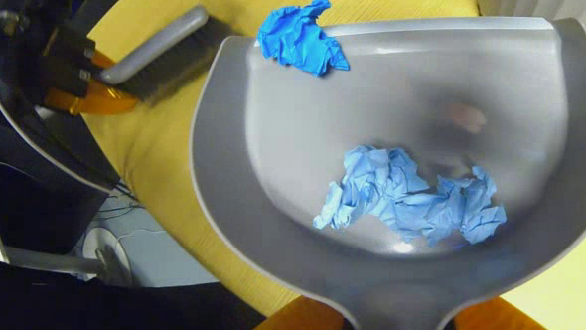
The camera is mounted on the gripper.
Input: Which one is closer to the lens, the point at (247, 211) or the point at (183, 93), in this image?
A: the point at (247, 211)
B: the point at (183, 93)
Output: A
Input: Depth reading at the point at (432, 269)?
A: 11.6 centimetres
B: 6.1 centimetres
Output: A
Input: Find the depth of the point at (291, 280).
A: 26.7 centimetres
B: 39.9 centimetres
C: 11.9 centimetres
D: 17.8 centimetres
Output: C
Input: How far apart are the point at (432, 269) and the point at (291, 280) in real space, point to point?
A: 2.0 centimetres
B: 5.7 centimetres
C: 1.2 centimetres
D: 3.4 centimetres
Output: B
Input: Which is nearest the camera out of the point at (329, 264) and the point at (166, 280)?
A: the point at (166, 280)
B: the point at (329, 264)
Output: B
